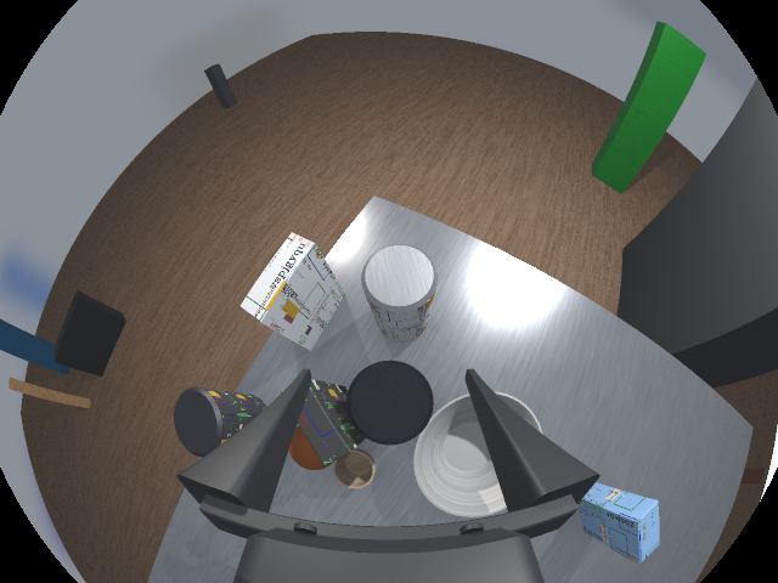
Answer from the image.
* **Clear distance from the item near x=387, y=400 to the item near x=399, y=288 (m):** 0.039 m
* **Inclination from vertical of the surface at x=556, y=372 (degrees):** 90°
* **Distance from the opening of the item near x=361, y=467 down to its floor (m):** 0.029 m
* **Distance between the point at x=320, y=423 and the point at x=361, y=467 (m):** 0.145 m
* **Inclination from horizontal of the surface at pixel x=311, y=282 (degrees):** 90°
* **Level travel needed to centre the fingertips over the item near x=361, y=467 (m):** 0.104 m
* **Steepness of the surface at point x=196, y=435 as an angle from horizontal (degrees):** 0°
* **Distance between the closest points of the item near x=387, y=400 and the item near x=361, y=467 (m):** 0.034 m
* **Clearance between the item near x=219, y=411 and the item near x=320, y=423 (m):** 0.085 m
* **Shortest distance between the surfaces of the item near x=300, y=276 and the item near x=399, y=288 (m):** 0.050 m
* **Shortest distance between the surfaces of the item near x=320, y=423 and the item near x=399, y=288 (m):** 0.079 m
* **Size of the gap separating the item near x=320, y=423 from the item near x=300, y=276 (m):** 0.063 m
